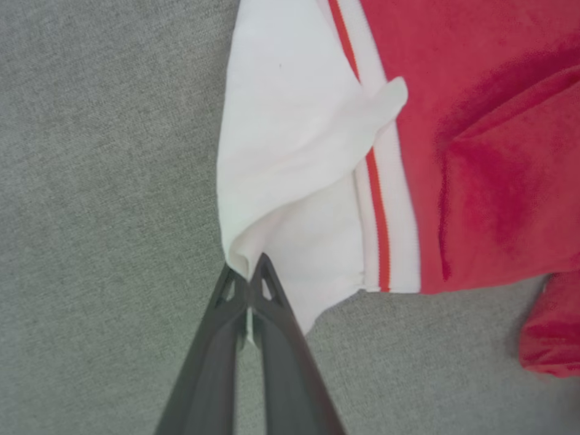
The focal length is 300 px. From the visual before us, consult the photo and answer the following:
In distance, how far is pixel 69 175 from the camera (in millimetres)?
135

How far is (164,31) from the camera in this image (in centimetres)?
13.4

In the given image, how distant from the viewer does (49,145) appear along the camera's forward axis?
0.438 feet

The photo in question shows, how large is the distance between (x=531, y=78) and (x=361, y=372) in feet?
0.532

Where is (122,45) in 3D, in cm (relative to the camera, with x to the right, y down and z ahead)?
(-8.0, -8.3, 13.3)

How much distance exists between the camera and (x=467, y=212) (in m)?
0.147

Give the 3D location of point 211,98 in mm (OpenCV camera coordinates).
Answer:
(-37, -56, 137)

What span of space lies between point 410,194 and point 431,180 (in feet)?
0.039

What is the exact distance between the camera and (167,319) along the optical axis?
0.145 metres

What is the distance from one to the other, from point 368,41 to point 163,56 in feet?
0.307

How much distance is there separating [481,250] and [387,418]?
10.2cm

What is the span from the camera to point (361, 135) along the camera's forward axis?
0.441 ft

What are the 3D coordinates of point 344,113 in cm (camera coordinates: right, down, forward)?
(2.4, -4.5, 13.4)

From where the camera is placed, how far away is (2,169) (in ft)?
0.435

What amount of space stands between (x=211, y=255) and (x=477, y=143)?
5.16 inches

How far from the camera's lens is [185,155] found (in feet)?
0.453

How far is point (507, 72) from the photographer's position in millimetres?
145

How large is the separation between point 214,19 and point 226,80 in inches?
1.18
